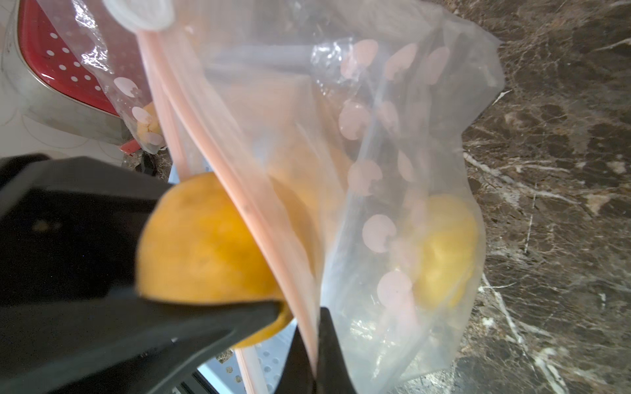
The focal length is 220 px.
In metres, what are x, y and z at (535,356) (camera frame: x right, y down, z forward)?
(0.186, 0.126, 0.185)

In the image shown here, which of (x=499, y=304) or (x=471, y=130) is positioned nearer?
(x=499, y=304)

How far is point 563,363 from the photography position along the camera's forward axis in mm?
178

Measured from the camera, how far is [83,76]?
12.37 inches

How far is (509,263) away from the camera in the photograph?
19.8 centimetres

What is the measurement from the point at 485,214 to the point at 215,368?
0.313 meters

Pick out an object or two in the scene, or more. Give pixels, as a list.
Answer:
- orange-tan oval potato (204, 238)
- yellowish potato (444, 248)

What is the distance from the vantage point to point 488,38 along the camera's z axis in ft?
0.723

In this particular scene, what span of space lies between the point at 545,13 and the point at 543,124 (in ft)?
0.321

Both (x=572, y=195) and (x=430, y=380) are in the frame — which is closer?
(x=572, y=195)

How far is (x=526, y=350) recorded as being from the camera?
188mm

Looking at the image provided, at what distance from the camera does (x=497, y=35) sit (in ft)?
0.713

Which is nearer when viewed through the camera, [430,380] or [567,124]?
[567,124]

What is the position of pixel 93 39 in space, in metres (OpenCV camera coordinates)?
(-0.240, -0.158, 0.239)

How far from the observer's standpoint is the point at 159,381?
75mm

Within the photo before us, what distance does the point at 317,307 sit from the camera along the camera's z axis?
81 millimetres

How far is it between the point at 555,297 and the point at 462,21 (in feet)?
0.851

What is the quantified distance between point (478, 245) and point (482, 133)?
0.332 ft
